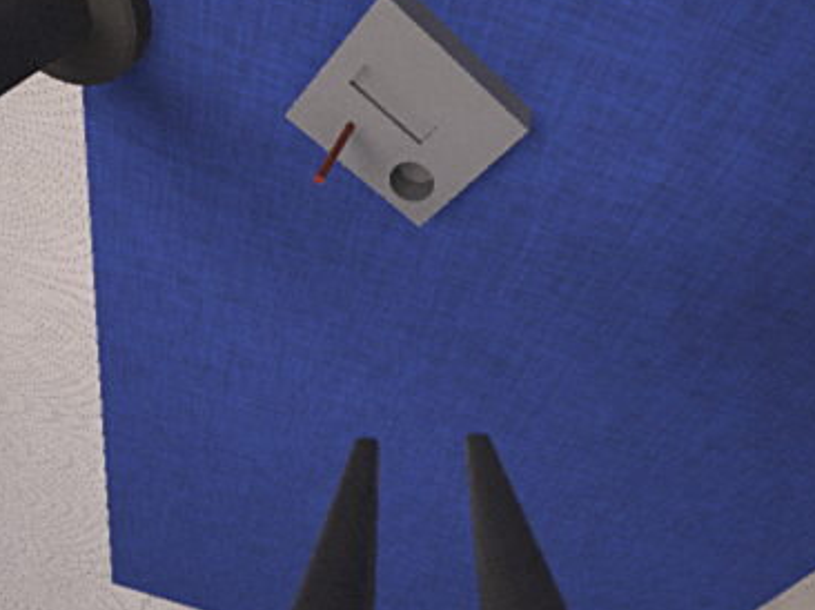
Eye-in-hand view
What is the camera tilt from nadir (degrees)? 43 deg.
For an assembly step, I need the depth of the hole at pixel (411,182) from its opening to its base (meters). 0.022m.
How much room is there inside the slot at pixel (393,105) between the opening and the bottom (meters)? 0.004m.
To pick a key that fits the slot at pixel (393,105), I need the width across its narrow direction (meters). 0.014m.
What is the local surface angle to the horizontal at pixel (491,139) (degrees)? 0 deg.
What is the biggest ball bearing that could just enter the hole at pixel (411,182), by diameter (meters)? 0.026m.
